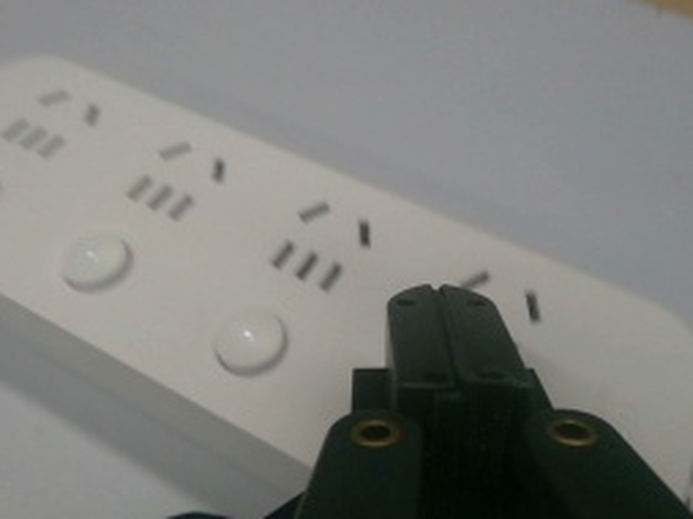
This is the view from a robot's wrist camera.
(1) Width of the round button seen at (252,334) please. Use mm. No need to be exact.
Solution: 14 mm.
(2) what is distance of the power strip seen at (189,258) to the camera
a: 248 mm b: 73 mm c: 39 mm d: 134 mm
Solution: d: 134 mm
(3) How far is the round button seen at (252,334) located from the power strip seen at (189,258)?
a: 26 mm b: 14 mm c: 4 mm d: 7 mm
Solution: a: 26 mm
